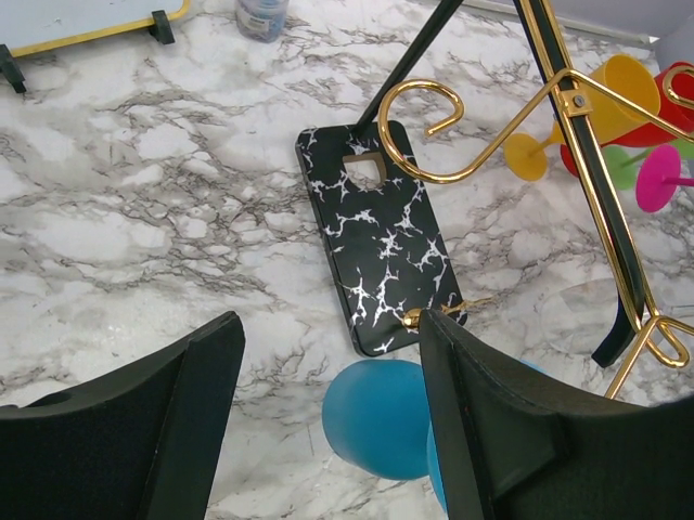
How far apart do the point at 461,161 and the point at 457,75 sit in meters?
0.137

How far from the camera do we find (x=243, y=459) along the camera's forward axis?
0.396 metres

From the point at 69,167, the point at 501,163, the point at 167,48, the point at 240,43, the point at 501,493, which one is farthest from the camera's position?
the point at 501,163

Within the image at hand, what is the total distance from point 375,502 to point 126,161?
1.395ft

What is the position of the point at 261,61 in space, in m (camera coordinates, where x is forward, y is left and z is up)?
(0.501, 0.106, 0.243)

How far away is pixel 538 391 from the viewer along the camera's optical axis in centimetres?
7.6

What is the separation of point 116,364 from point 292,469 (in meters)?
0.191

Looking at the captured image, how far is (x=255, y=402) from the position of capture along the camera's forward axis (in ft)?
1.351

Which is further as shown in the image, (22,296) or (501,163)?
(501,163)

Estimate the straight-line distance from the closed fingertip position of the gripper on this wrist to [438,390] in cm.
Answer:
4.7

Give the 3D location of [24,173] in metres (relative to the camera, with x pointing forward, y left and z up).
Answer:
(0.391, 0.304, 0.085)

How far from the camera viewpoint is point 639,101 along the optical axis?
0.485 metres

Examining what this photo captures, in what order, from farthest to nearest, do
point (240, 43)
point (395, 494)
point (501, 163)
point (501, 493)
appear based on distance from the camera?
point (501, 163) → point (240, 43) → point (395, 494) → point (501, 493)

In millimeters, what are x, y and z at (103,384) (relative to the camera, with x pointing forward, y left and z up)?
(83, 49, -23)

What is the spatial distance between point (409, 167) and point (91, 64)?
408mm

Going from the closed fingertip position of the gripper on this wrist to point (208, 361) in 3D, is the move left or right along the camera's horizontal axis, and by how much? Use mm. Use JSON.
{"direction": "left", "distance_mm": 30}

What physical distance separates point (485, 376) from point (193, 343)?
7.0 cm

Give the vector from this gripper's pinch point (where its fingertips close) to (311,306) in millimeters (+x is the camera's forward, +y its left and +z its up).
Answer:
(303, 34, -24)

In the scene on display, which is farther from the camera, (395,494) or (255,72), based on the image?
(255,72)

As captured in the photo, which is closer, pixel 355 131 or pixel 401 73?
pixel 401 73

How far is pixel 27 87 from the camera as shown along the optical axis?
40.8cm

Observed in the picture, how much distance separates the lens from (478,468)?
85mm

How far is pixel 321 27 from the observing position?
0.542 metres

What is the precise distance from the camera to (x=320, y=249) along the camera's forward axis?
470mm

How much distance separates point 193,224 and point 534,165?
1.537ft

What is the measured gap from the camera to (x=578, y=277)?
1.927 feet

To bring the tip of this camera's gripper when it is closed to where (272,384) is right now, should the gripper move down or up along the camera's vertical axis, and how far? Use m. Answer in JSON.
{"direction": "down", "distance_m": 0.099}
